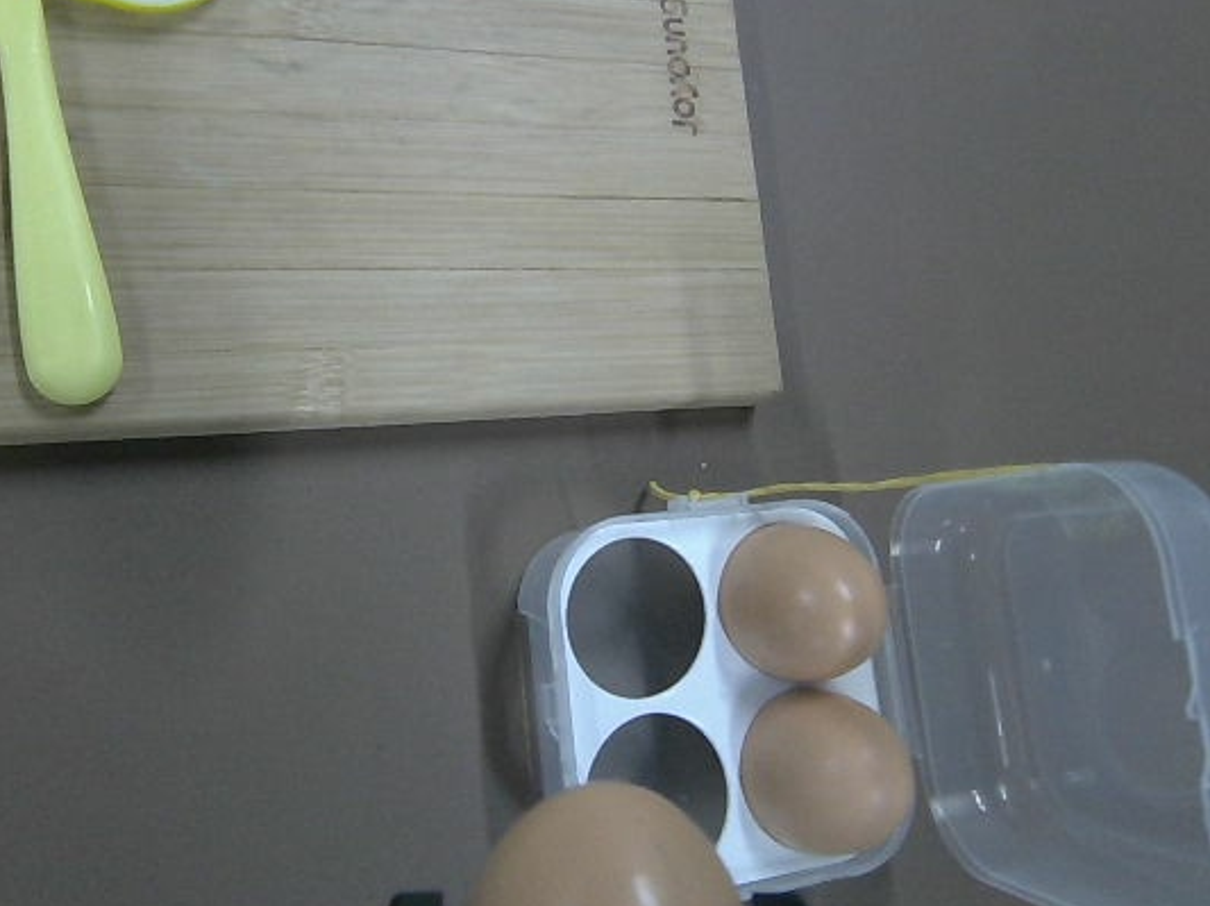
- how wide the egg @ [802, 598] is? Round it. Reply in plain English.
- Close to 0.04 m.
